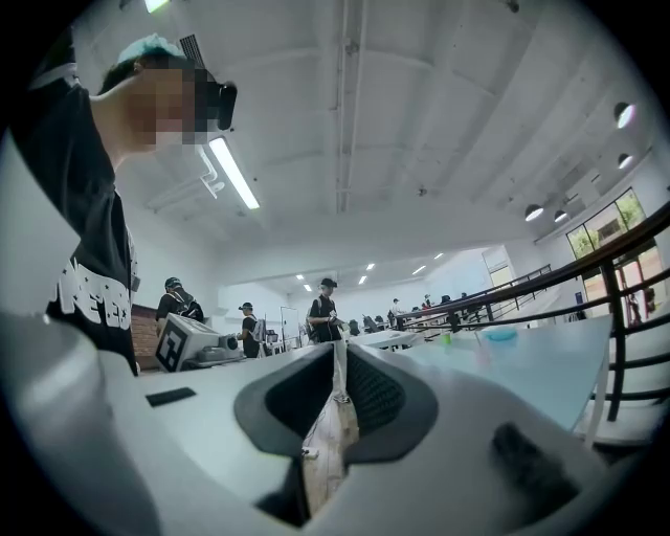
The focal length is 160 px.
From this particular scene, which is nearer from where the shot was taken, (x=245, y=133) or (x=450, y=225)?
(x=245, y=133)

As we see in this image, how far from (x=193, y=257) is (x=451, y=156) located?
5225 mm

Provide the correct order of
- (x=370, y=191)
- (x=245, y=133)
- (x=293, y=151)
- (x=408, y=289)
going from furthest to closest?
1. (x=408, y=289)
2. (x=370, y=191)
3. (x=293, y=151)
4. (x=245, y=133)

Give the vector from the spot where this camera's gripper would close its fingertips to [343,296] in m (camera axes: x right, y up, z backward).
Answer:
(0.229, -0.690, -4.107)

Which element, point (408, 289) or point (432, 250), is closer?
point (432, 250)

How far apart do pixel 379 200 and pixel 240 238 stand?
3163mm

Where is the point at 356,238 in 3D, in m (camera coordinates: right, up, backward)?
(0.421, 0.627, -3.154)

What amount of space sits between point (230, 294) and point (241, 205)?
6.714 ft

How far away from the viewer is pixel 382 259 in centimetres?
304.6

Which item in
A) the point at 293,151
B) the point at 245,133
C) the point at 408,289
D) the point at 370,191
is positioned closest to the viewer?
the point at 245,133

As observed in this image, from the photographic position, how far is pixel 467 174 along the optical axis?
244.8cm

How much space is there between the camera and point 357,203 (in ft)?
10.292

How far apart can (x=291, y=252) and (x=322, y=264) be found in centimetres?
68.9

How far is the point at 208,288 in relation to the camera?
9.290ft

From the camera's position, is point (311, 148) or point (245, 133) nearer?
point (245, 133)

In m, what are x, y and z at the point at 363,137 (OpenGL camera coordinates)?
(0.401, 1.875, -1.865)

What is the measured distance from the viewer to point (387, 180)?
8.785ft

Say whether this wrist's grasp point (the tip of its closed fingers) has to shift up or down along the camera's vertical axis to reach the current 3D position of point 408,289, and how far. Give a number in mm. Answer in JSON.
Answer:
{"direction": "down", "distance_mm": 514}

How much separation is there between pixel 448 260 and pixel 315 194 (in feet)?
13.690

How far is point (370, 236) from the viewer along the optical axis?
3152 millimetres

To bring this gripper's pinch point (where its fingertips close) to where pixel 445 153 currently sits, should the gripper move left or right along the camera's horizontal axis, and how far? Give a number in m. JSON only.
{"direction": "right", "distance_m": 1.909}

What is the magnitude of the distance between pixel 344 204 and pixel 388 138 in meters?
1.438

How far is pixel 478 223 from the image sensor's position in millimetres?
3094

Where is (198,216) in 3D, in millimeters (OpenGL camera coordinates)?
(-2536, 982, -2317)

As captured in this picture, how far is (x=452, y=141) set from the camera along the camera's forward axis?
1.835 metres

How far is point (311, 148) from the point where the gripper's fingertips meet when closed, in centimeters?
255.0

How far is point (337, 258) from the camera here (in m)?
3.086
